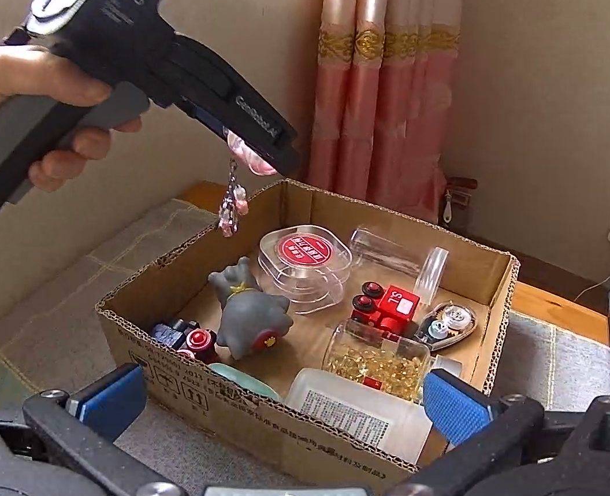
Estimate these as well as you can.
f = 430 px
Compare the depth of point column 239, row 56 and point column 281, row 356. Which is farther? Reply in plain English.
Depth comparison of point column 239, row 56 and point column 281, row 356: the farther is point column 239, row 56.

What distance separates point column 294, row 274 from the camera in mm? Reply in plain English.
From where the picture was taken, point column 294, row 274 is about 352mm away.

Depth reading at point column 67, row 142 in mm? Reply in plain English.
The depth of point column 67, row 142 is 178mm.

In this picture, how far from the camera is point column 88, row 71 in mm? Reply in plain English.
The distance between the camera and point column 88, row 71 comes out to 155mm.

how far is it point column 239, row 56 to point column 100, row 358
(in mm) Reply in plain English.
Point column 239, row 56 and point column 100, row 358 are 457mm apart.

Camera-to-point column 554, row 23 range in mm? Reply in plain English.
From where the picture was taken, point column 554, row 23 is about 970mm away.

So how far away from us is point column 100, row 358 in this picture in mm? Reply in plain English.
The distance between the lens and point column 100, row 358 is 323mm.

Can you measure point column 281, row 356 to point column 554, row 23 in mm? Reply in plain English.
The straight-line distance between point column 281, row 356 and point column 554, row 23 is 1232mm.

